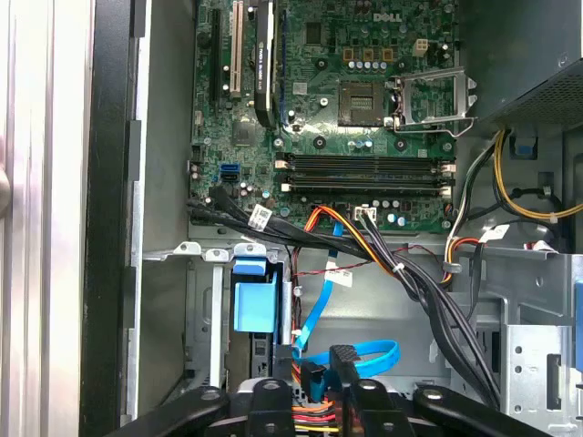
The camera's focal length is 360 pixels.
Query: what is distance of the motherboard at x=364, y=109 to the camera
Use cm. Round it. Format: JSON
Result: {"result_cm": 34}
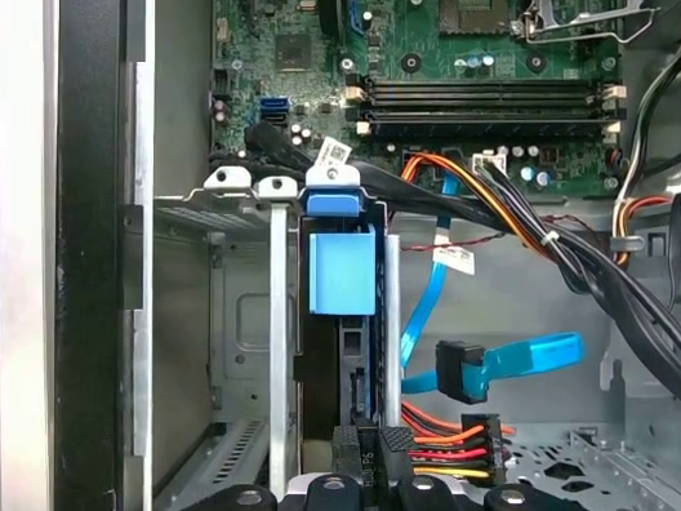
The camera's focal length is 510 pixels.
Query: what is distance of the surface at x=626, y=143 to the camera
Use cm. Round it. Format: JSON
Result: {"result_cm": 31}
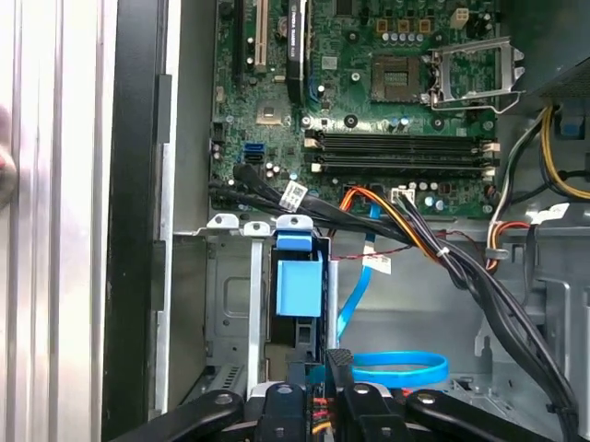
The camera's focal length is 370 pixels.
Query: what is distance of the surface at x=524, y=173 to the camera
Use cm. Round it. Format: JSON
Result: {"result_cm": 32}
